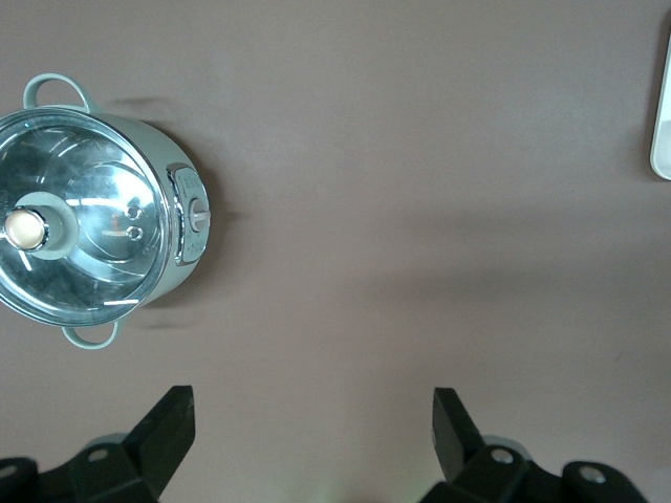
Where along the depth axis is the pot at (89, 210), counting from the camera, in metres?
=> It's about 0.523 m away.
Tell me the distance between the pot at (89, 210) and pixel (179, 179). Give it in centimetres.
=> Roughly 15.7 cm in a straight line.
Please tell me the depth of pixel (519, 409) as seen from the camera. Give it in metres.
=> The camera is 0.614 m from pixel (519, 409).
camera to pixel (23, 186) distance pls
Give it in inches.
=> About 19.0 in from the camera.
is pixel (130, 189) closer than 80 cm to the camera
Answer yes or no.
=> yes
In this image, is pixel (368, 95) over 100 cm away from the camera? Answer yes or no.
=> no
